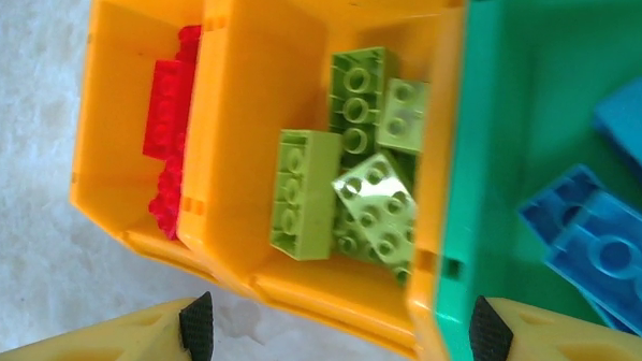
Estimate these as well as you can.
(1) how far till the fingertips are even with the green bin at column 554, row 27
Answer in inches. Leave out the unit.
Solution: 5.1
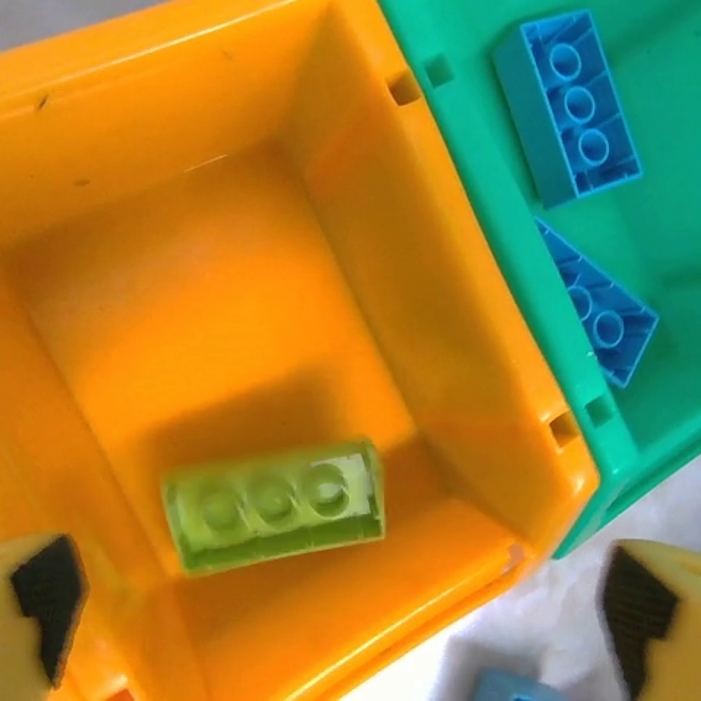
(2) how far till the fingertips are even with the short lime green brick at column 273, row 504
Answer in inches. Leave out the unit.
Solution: 2.1
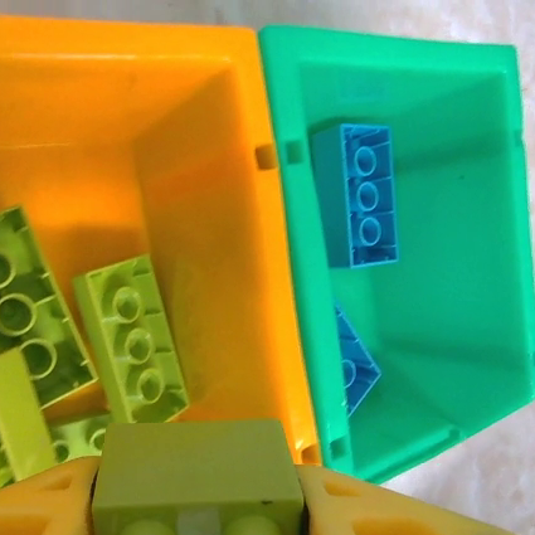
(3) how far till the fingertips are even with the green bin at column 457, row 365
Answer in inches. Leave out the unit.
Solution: 4.9
